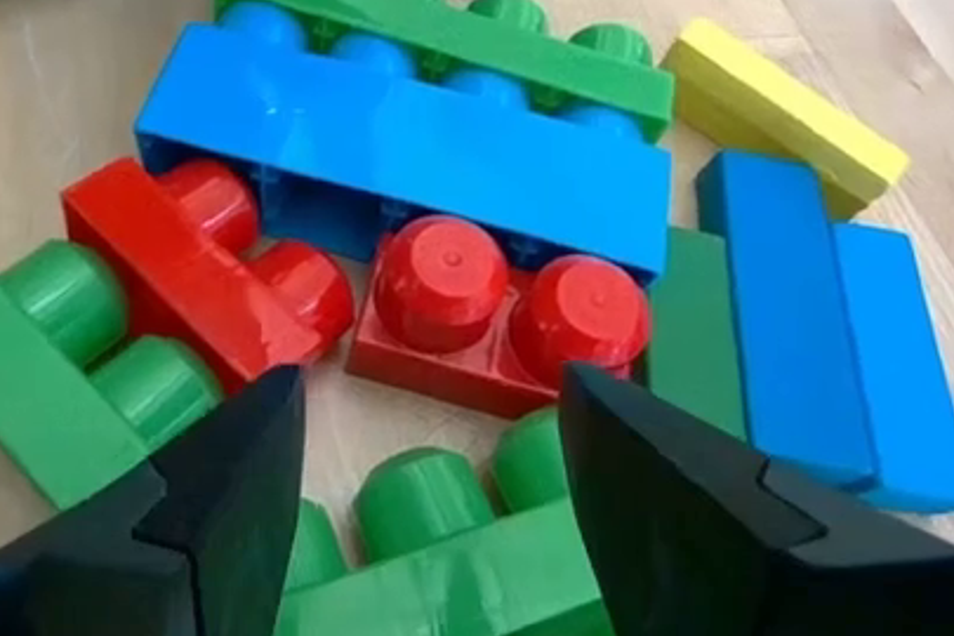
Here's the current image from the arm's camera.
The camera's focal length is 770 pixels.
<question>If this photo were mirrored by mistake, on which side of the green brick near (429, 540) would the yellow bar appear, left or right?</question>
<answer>Left</answer>
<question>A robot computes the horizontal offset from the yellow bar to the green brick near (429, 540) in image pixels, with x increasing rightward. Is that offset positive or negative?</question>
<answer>Negative</answer>
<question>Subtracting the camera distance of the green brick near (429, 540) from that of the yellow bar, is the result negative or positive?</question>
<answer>Positive</answer>
